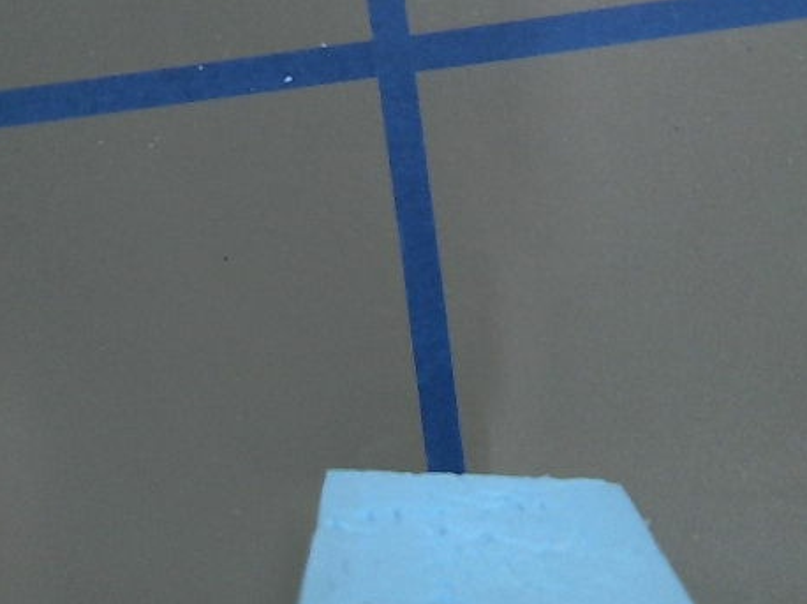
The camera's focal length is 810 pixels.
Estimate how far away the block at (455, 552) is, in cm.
12.8
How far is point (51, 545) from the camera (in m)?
0.219
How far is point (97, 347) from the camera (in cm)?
21.8
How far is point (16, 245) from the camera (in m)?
0.219
